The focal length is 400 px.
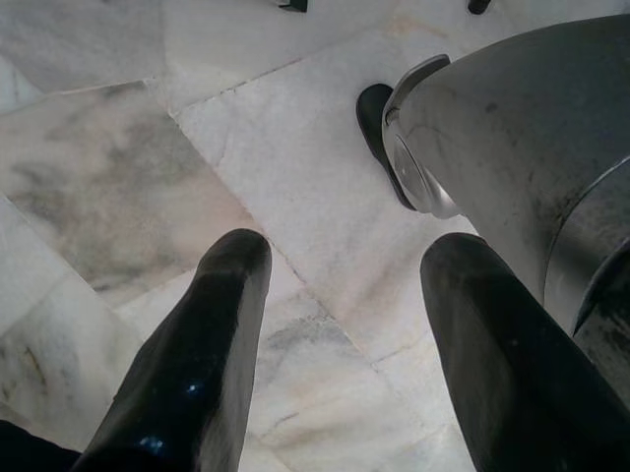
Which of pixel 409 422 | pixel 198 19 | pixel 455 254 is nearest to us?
pixel 455 254

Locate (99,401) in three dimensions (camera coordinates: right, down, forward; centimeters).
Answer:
(-39.5, 30.1, 71.6)

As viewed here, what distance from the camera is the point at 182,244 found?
62.0cm

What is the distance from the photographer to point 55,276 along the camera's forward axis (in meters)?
0.645

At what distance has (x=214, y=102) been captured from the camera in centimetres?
56.1

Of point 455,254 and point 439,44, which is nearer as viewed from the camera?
point 455,254

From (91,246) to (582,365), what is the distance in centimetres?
69.3

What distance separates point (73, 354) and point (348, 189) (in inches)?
21.96

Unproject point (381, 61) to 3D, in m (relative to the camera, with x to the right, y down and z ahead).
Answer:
(0.089, -0.241, 0.543)

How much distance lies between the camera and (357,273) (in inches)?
24.57

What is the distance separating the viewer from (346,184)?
589 millimetres

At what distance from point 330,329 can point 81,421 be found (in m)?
0.507

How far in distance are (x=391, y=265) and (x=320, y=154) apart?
201 millimetres

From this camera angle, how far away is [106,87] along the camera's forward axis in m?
0.555

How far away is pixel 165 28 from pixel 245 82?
125 mm

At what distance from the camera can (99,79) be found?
0.552m

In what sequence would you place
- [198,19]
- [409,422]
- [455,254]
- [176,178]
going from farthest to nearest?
[409,422]
[176,178]
[198,19]
[455,254]

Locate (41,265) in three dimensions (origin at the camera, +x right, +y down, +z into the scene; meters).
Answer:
(-0.448, 0.046, 0.640)

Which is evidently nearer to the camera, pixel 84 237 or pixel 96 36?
pixel 96 36

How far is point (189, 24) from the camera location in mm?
529

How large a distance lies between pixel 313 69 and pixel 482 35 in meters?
0.231

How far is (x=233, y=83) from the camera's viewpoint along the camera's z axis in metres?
0.553
